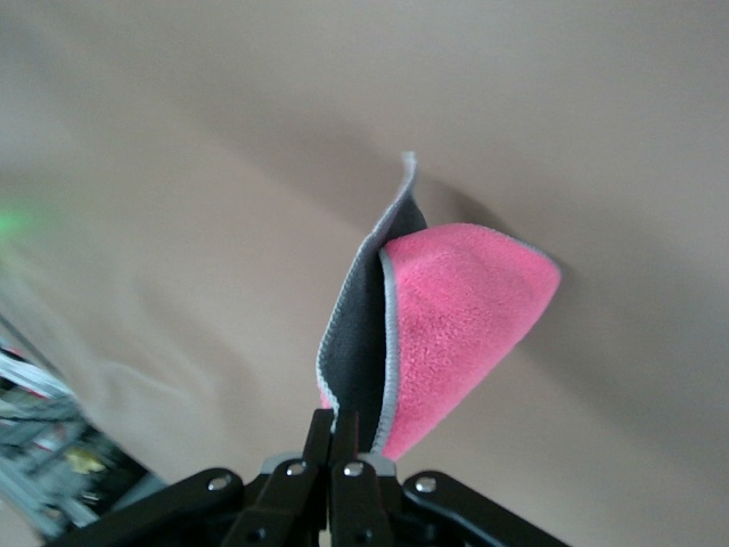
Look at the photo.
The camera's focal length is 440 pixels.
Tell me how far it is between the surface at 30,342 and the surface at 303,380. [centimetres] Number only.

58.0

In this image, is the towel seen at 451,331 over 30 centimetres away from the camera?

No

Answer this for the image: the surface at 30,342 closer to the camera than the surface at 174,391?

No

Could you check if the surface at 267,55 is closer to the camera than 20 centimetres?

No

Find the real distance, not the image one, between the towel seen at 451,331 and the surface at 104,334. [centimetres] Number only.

70.8

